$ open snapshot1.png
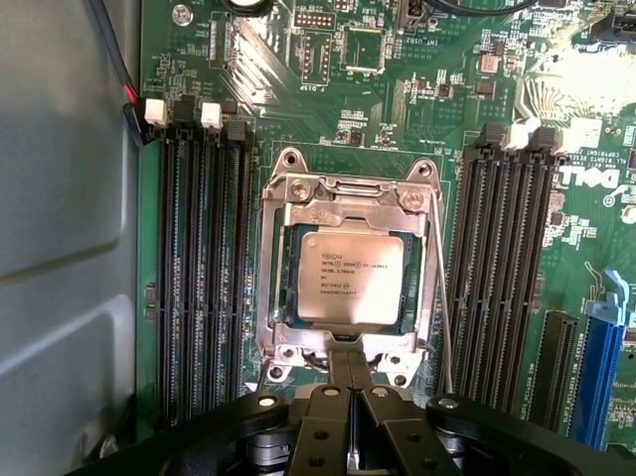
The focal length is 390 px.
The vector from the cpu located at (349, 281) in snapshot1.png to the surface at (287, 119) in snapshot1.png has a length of 0.07 meters.
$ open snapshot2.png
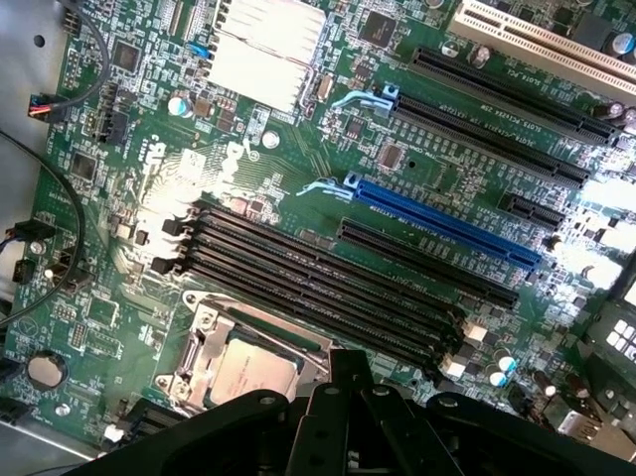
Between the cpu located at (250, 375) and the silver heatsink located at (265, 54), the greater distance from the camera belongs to the cpu.
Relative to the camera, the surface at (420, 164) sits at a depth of 0.18 meters.
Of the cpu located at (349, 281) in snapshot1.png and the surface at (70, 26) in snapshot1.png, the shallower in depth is the surface at (70, 26) in snapshot1.png.
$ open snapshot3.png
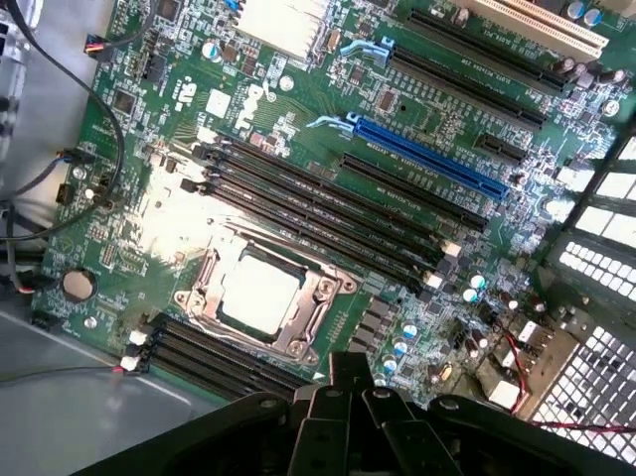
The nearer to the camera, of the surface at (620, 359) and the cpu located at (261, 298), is the surface at (620, 359).
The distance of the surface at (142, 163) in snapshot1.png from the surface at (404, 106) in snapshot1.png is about 0.11 meters.
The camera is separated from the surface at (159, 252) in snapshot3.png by 0.25 meters.
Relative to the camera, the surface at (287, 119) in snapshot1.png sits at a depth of 0.16 meters.
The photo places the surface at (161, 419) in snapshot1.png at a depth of 0.18 meters.
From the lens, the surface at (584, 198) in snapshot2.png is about 0.18 meters away.
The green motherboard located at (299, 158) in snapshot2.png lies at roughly 0.18 meters from the camera.
